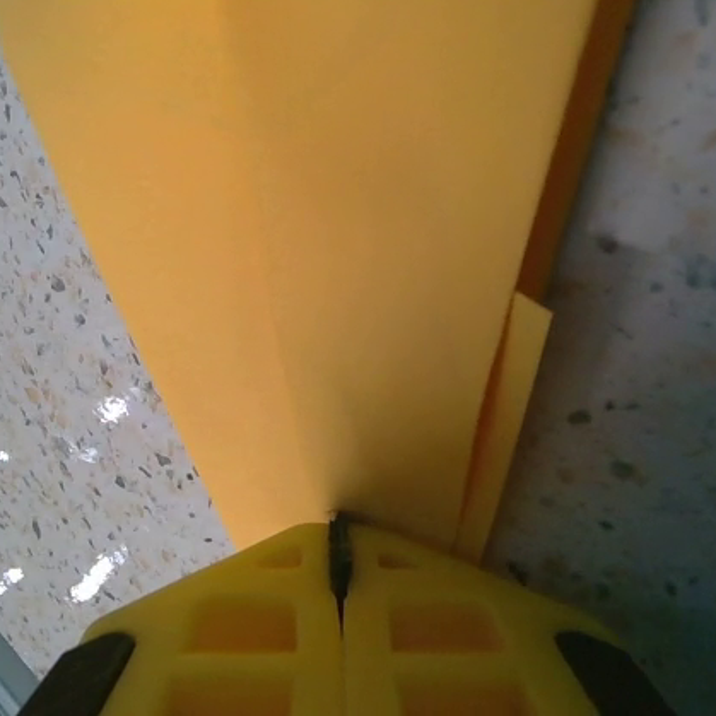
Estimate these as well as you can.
What lateral offset do the fingertips have to make up to be aligned with the orange paper sheet at pixel [294, 99]?
left: 0.6 cm
State the up/down offset of the orange paper sheet at pixel [294, 99] from the gripper's pointing line in the gripper's own frame.
1: up: 6.0 cm
2: down: 6.0 cm
1
Estimate how far from the lens the orange paper sheet at pixel [294, 99] is.
1: 3.4 cm
2: 7.4 cm
2
